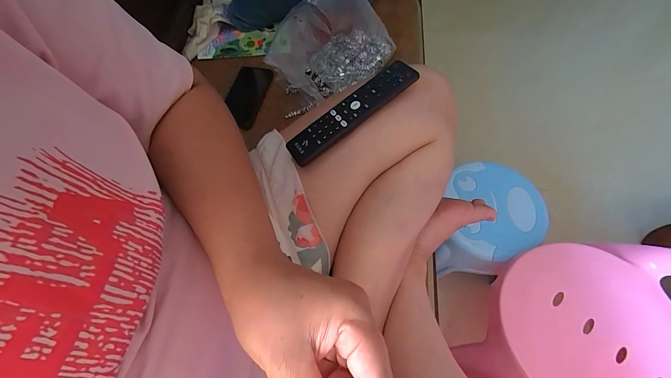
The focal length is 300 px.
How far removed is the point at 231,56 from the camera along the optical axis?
73.0 centimetres

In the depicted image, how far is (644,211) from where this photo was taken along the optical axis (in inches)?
40.95

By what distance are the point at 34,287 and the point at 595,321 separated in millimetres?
789

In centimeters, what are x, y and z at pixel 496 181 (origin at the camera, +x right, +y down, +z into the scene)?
(39.7, -1.9, 73.4)

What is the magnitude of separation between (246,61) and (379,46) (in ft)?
1.035

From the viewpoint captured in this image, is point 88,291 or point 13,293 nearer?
point 13,293

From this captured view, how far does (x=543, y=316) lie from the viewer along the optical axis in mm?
567

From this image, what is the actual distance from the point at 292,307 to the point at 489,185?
70.5 cm

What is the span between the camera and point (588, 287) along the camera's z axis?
0.592 m

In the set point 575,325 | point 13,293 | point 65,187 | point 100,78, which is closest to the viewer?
point 13,293

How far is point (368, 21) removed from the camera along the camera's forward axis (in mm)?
629

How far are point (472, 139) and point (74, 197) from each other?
1.086 metres

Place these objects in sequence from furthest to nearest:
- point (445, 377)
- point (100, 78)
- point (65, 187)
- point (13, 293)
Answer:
point (445, 377), point (100, 78), point (65, 187), point (13, 293)

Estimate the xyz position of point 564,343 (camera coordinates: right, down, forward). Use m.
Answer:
(0.429, 0.288, 0.557)

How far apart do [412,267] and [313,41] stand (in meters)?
0.450

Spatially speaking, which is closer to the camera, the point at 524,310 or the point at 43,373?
the point at 43,373

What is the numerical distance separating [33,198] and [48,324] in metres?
0.059

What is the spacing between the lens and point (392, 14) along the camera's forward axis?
766 millimetres

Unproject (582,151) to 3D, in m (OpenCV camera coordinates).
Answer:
(0.817, -0.125, 0.985)

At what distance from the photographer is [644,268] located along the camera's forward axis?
0.600m

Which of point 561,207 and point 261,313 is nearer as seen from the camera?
point 261,313

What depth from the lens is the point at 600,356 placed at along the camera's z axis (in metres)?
0.547

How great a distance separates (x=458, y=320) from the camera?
30.90 inches
